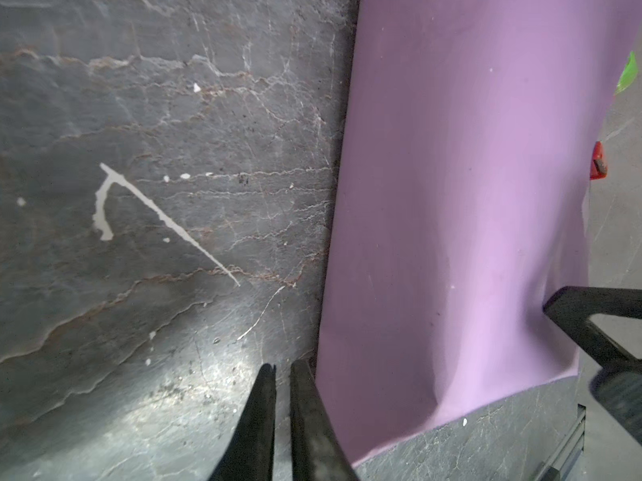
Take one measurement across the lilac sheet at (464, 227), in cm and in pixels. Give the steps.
Physical span ≈ 13.3 cm
Edges: (335, 211), (585, 242)
Span in the image = sqrt((585 - 335)^2 + (242 - 211)^2) = 252 px
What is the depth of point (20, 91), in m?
0.083
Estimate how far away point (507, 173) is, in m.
0.103
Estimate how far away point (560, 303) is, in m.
0.120
